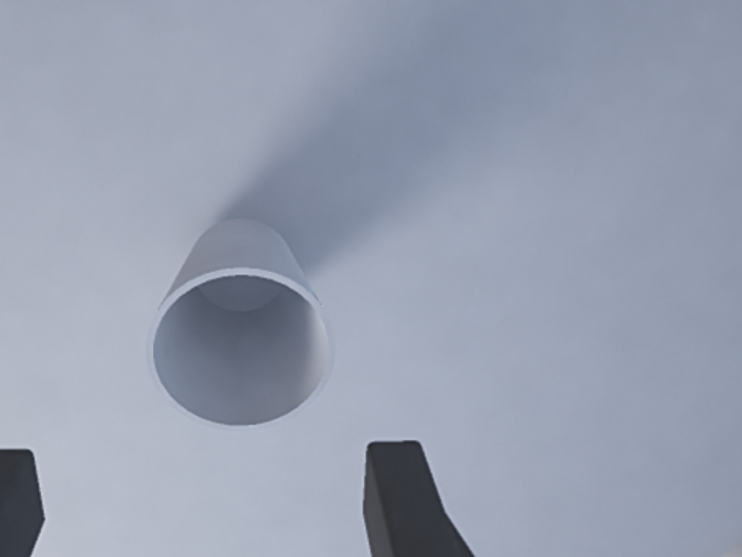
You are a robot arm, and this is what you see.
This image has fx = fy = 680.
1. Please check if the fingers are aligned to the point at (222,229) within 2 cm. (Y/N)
N
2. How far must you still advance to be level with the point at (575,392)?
25 cm
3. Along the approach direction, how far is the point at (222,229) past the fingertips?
22 cm
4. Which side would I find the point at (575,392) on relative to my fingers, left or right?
right
